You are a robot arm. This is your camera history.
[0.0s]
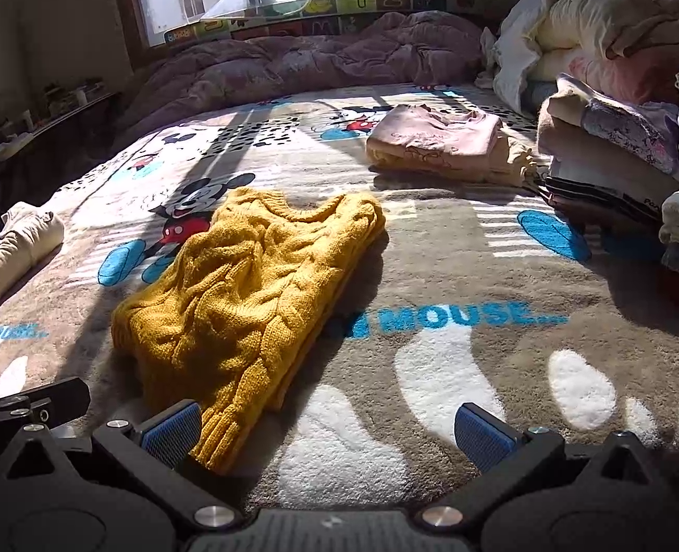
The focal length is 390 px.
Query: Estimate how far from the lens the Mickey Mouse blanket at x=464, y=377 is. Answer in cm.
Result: 29.7
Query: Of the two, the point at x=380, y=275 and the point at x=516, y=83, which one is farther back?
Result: point at x=516, y=83
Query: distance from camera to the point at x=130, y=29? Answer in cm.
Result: 150.5
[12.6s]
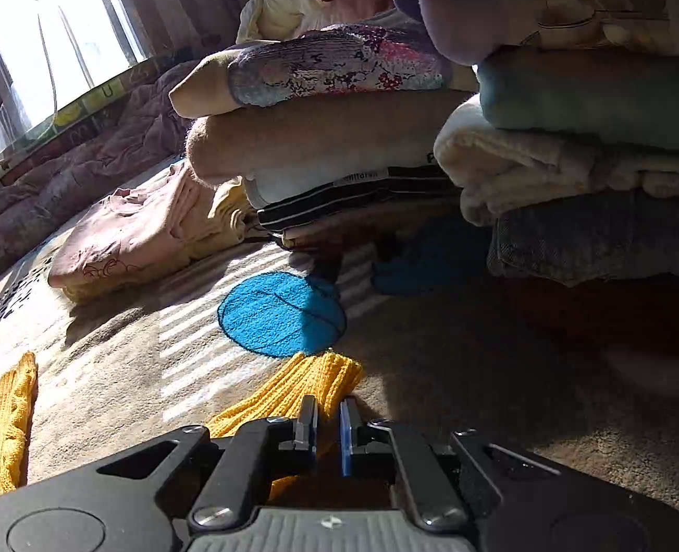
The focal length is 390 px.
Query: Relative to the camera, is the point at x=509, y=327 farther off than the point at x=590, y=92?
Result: yes
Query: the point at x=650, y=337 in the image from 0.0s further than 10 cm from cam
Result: yes
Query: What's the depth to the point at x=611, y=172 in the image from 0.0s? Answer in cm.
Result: 41.0
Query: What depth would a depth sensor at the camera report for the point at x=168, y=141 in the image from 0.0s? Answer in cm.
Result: 110.5
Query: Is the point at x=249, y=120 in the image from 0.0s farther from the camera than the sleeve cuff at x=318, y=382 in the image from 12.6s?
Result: yes
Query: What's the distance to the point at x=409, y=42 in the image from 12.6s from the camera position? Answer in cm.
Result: 20.4
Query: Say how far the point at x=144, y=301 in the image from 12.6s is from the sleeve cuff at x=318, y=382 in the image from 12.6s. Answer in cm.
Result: 27.5
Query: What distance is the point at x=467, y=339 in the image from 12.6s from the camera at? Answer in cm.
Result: 19.1
